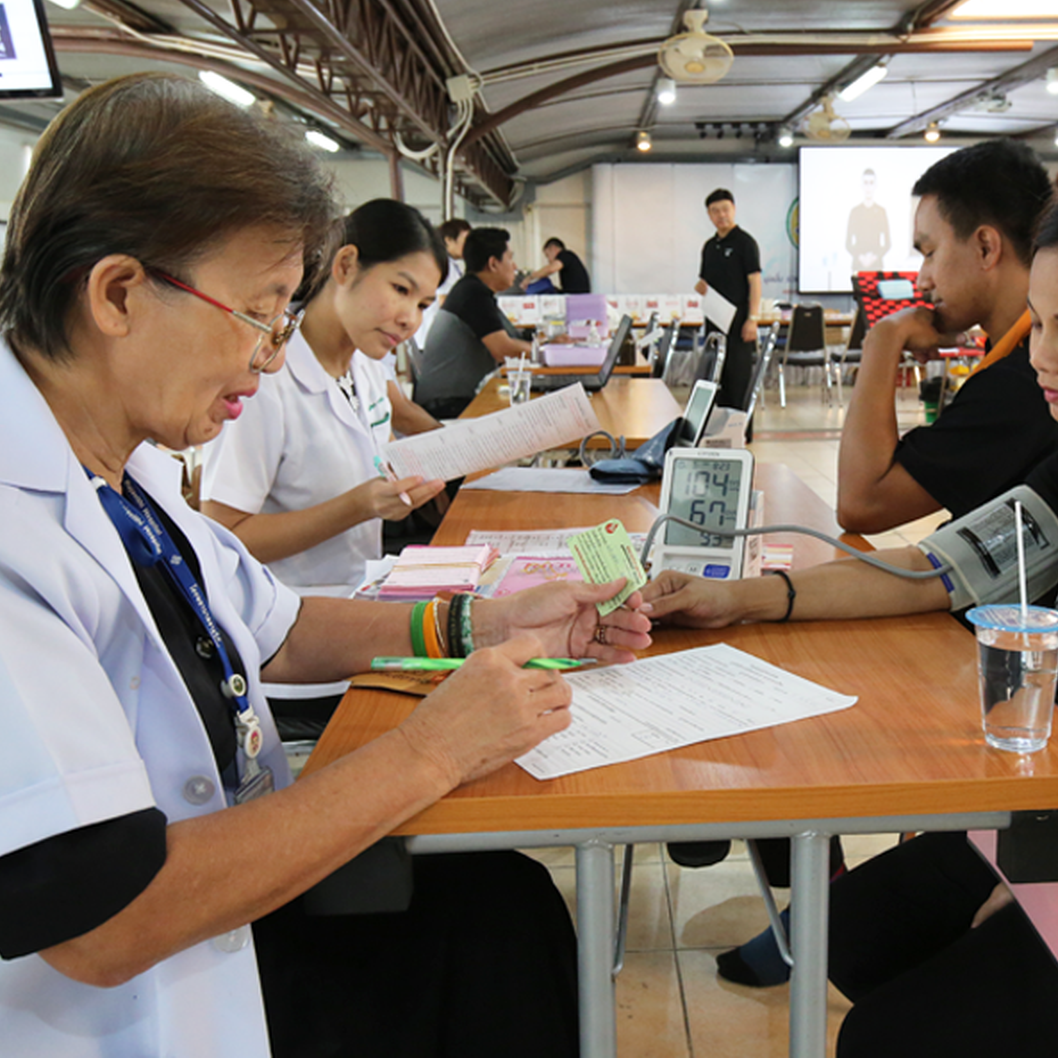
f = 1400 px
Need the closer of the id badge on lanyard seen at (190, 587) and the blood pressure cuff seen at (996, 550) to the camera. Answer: the id badge on lanyard
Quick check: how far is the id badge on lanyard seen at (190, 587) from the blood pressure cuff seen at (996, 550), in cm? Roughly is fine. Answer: 70 centimeters
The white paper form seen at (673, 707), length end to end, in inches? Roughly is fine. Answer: 10 inches
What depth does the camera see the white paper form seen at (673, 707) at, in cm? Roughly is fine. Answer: 107 centimeters
